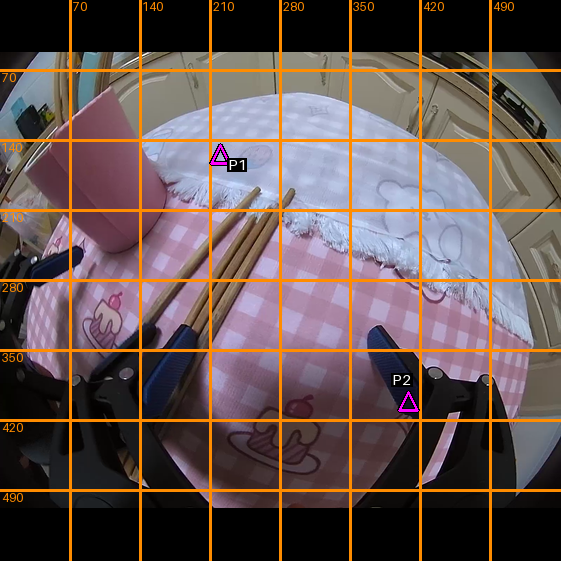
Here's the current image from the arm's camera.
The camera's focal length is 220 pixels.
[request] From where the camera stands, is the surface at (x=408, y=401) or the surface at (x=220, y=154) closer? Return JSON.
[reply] {"estimate": "surface at (x=408, y=401)"}
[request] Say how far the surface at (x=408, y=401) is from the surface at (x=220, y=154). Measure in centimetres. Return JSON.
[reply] {"estimate_cm": 21.8}
